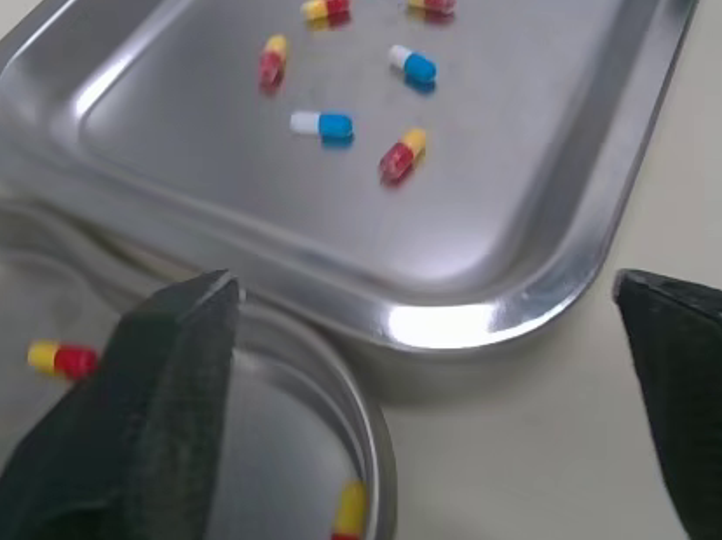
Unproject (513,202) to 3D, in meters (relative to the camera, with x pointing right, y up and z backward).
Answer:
(0.047, 0.021, -0.210)

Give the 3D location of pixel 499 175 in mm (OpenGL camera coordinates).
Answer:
(44, 30, -216)

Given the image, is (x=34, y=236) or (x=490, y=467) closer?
(x=490, y=467)

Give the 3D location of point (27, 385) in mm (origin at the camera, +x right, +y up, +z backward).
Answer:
(-91, -31, -191)

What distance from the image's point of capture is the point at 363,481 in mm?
160

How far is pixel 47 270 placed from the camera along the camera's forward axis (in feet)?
0.660

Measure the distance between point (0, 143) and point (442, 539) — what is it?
17.1 centimetres

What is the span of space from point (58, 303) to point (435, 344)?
4.33 inches

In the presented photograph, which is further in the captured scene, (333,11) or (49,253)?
(333,11)

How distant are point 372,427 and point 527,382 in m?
0.047

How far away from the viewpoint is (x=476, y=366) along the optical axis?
184 mm

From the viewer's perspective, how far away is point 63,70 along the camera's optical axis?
24.4cm

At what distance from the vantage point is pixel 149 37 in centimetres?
26.6

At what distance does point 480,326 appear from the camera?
0.164 meters

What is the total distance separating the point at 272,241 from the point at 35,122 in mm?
94

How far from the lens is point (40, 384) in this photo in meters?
0.191

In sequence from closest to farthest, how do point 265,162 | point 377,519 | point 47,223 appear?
point 377,519 < point 47,223 < point 265,162

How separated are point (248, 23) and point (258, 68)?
27 millimetres

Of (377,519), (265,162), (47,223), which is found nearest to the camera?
(377,519)

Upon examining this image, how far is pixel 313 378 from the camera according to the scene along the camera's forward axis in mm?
171

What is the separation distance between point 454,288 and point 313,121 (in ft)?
0.252

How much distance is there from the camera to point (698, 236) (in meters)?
0.198

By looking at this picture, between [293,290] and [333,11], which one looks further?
[333,11]
